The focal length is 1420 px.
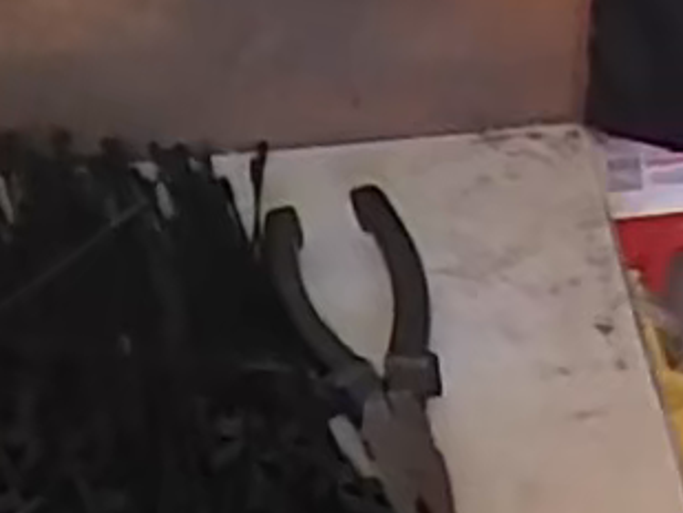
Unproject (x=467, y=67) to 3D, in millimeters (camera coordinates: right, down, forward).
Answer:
(51, -77, 574)

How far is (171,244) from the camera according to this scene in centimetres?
52.8

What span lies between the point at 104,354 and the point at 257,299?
0.061 m

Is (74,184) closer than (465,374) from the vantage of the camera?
No

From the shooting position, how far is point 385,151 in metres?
0.583

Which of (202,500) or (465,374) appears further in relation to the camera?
(465,374)

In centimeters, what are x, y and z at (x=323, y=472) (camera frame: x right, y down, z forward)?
(-0.5, 6.4, 42.4)

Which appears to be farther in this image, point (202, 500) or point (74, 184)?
point (74, 184)

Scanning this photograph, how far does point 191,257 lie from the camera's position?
0.524 meters

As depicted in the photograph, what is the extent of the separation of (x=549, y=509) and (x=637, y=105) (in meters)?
0.574

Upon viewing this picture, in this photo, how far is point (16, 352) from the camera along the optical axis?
1.547 feet

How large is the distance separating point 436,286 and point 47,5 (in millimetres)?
190

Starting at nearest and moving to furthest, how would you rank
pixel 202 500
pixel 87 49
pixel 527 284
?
pixel 202 500 → pixel 527 284 → pixel 87 49

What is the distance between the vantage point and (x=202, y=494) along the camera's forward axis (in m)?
0.416

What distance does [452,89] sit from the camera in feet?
1.903

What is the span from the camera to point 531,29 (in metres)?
0.567

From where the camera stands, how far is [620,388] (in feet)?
1.534

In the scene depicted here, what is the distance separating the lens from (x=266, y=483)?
419mm

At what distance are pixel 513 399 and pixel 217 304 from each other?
10.9 cm

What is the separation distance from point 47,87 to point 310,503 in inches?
9.43

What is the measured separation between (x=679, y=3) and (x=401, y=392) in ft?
1.740

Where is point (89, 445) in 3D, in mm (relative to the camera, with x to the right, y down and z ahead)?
(-78, 58, 436)

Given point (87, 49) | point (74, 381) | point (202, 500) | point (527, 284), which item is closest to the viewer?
point (202, 500)
